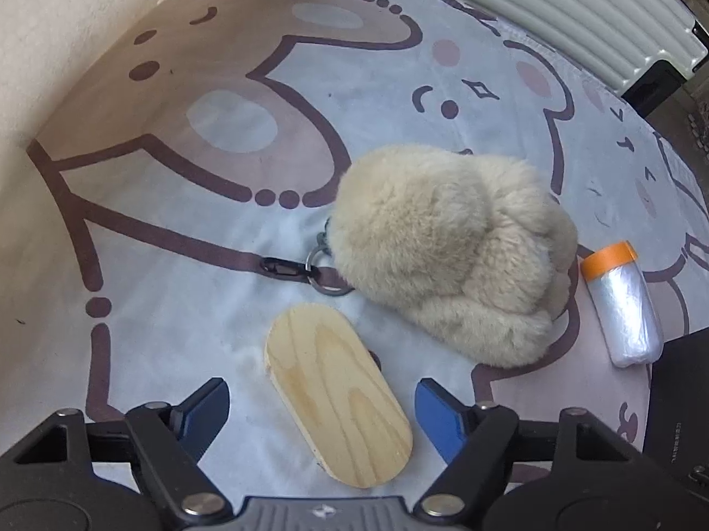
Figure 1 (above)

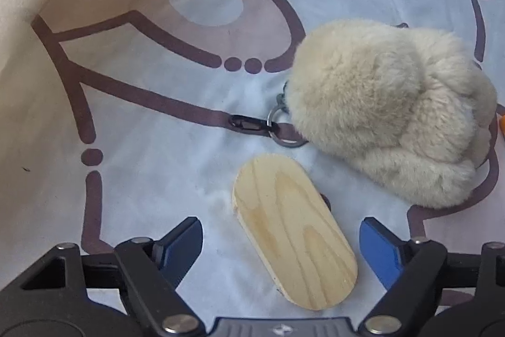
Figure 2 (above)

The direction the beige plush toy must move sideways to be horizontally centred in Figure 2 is left.
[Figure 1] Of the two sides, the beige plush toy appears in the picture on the right.
